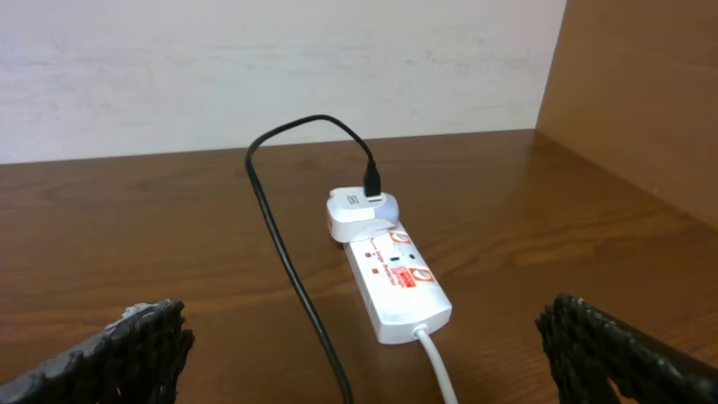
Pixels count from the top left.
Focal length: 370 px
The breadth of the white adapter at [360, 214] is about 68 millimeters.
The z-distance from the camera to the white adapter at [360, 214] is 349 millimeters.
